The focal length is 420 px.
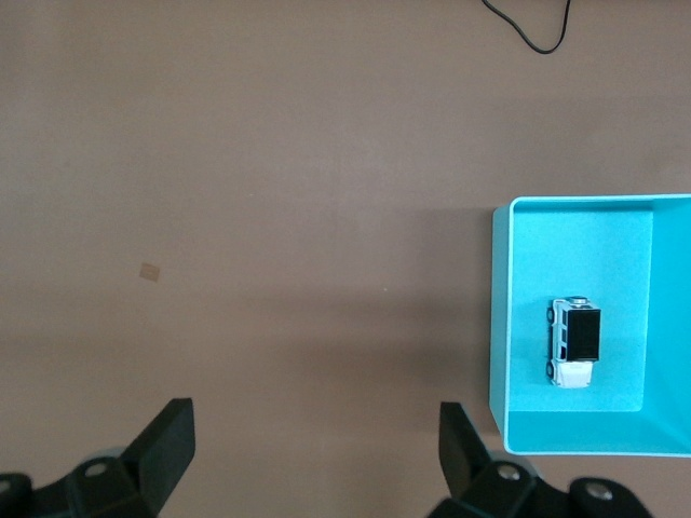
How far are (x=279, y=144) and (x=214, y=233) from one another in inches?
6.34

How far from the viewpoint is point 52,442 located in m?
0.658

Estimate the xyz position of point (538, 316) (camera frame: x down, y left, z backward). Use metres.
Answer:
(0.081, -0.275, -0.601)

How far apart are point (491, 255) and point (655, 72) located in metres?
0.327

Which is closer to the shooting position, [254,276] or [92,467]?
[92,467]

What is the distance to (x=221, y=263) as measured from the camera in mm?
616

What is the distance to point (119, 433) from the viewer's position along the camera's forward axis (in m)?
0.650

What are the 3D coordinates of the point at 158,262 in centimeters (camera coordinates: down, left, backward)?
(0.3, 28.4, -62.1)

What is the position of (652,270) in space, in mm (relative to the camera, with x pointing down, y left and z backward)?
(14, -429, -582)

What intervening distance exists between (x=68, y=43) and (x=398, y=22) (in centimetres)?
47.4

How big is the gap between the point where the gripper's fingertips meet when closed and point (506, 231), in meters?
0.411

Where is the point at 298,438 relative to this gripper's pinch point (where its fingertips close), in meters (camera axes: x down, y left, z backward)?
(0.212, 0.065, -0.472)

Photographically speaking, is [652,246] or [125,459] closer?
[125,459]

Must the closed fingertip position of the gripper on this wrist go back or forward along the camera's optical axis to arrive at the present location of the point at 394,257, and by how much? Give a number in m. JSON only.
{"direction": "forward", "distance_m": 0.438}

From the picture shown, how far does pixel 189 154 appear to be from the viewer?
60.4 centimetres

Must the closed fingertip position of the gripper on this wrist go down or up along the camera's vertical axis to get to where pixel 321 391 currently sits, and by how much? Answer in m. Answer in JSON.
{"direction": "down", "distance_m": 0.136}

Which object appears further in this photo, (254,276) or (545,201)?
(254,276)

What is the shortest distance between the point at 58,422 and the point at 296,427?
0.379m

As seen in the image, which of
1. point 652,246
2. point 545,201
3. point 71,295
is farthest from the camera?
point 71,295

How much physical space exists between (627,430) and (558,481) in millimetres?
135

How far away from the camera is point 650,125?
567 millimetres

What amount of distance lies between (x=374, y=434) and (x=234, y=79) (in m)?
0.559

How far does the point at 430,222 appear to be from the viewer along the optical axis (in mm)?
595

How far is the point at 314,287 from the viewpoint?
0.612 metres

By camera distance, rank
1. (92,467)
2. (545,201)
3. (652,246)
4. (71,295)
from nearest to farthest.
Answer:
(92,467)
(545,201)
(652,246)
(71,295)

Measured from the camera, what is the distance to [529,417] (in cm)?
60.2

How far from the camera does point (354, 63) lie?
0.579 m
